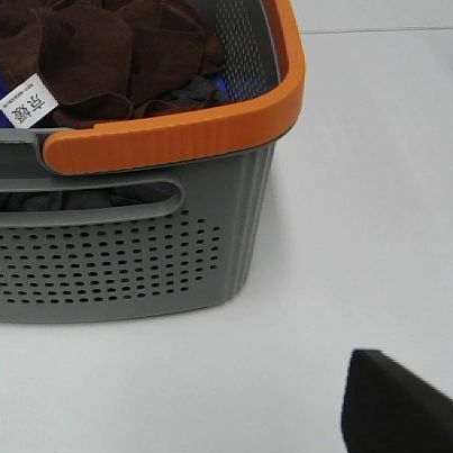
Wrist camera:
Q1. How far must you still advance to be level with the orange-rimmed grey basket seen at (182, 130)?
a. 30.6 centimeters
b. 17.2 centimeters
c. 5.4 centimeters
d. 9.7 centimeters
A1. b

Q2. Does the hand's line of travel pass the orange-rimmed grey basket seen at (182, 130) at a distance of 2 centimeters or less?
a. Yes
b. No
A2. b

